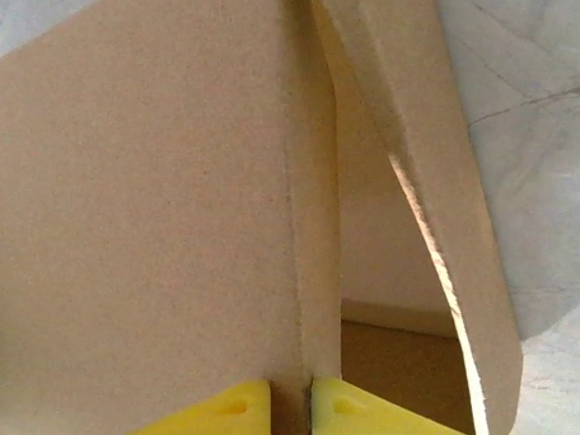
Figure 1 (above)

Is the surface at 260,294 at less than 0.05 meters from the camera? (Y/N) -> N
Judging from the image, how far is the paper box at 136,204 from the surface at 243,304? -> 0.036 meters
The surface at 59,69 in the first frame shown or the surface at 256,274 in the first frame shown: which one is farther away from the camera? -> The surface at 59,69 in the first frame shown
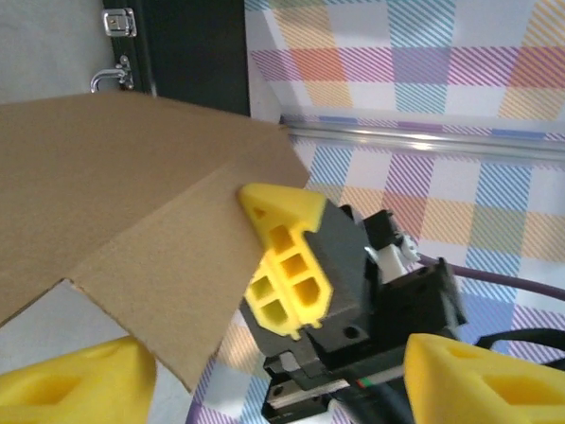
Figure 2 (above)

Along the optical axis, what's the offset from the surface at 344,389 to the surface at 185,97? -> 0.283 meters
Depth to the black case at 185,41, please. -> 0.428 meters
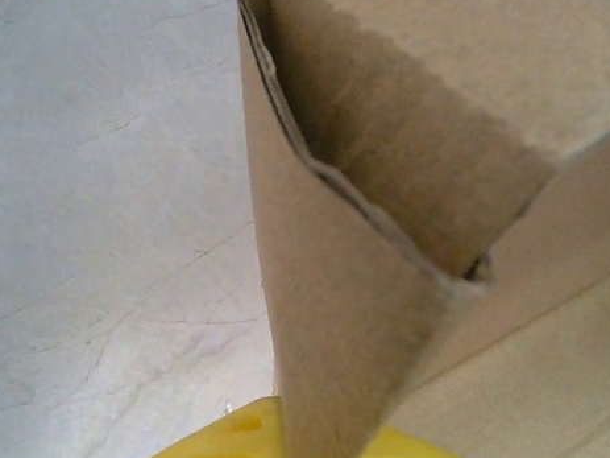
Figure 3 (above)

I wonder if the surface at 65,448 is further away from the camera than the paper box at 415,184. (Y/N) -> Y
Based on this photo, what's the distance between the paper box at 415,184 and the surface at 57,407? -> 0.253 meters
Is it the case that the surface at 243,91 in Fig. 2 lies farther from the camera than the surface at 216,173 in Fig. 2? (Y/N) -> Y
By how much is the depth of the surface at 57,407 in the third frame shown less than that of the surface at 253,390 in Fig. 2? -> 0.492 meters
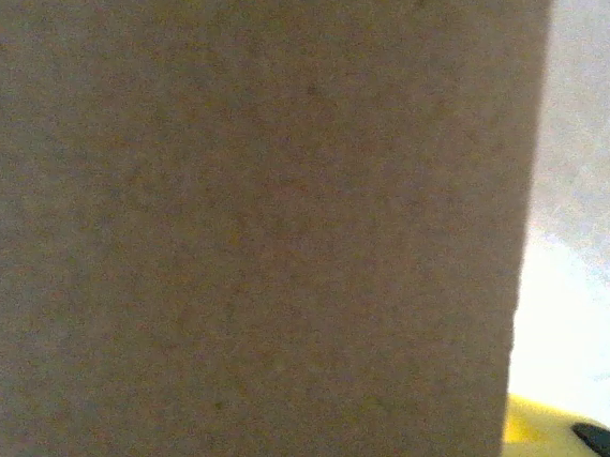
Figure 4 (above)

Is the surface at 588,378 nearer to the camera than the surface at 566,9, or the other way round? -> The surface at 566,9
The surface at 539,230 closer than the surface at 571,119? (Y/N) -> N
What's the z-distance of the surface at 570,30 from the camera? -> 0.087 meters
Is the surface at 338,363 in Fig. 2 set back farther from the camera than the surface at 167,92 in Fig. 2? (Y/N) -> N
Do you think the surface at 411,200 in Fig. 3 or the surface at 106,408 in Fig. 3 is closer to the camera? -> The surface at 411,200 in Fig. 3
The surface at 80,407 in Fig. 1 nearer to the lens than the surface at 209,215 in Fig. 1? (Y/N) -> N
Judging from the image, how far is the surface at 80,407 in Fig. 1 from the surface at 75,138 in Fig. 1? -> 0.086 meters
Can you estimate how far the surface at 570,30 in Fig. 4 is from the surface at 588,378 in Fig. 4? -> 0.104 meters
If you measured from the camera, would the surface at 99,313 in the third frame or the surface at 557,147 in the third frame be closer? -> The surface at 557,147 in the third frame
